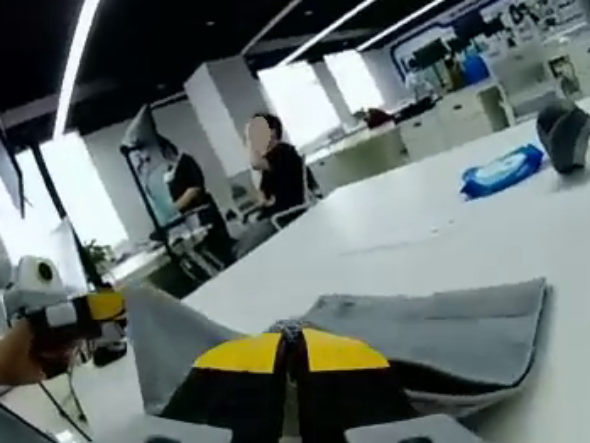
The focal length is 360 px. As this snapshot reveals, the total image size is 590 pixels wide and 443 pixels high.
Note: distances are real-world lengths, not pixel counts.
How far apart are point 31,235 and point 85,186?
105.0 centimetres

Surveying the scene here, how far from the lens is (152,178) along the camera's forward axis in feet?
7.009

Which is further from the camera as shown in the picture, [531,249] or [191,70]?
[191,70]

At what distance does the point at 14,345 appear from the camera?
28.4cm

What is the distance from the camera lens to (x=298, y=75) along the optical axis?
214.69 inches

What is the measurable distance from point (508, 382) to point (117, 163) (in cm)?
527.9

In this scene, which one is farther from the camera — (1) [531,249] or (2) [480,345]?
(1) [531,249]

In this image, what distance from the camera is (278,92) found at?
5.230 meters

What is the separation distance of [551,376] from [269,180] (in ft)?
7.779

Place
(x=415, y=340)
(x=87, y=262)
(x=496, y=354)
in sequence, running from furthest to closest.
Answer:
(x=87, y=262), (x=415, y=340), (x=496, y=354)

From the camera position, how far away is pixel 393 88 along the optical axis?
18.592ft

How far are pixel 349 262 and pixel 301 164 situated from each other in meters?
1.947

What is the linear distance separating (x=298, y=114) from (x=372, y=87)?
133.7 centimetres

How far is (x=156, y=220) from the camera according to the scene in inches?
82.99

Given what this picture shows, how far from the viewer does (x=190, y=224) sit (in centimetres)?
260.4

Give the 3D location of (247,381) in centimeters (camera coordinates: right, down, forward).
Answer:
(-1.1, 4.0, 8.2)

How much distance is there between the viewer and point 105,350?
0.718m

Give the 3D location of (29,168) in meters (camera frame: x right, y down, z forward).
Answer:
(-3.559, -0.587, 3.788)

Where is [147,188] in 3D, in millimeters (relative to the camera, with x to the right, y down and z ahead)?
(-930, -192, 2121)

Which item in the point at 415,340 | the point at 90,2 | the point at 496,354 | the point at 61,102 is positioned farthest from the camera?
the point at 61,102

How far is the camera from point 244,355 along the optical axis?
0.095 meters

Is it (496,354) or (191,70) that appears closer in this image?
(496,354)

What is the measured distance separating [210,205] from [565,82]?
2.938 meters
